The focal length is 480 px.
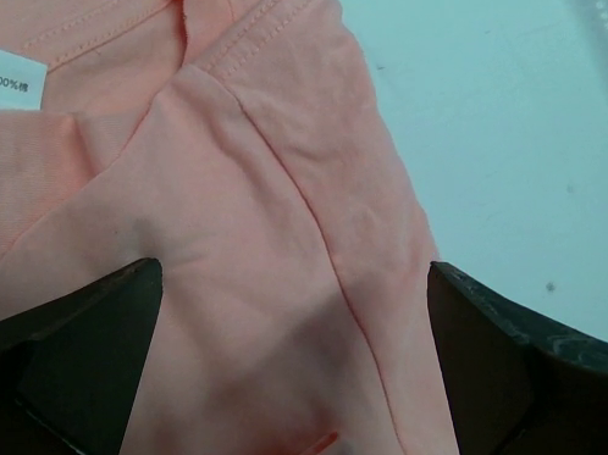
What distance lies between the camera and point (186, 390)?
14.6 centimetres

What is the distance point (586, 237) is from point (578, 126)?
0.253ft

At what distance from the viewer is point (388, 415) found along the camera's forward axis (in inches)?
6.98

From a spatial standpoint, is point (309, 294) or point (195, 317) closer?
point (195, 317)

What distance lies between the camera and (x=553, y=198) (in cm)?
28.7

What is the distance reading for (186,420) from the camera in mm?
145

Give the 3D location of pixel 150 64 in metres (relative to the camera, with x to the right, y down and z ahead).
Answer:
(-0.053, -0.057, 0.165)

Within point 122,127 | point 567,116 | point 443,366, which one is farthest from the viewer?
point 567,116

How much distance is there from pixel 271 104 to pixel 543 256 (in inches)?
7.45

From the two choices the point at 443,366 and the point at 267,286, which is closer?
the point at 443,366

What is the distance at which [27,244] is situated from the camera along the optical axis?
0.435 feet

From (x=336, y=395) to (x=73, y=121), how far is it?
125 millimetres

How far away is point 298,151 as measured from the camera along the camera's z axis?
17.4 centimetres

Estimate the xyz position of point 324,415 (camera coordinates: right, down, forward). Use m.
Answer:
(0.007, 0.065, 0.166)

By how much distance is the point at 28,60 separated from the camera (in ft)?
0.47

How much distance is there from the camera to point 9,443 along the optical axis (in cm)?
7.8

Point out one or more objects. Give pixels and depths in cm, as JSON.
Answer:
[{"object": "pink cloth", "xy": [258, 227], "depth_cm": 16.8}]

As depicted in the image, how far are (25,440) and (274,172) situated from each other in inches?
4.40
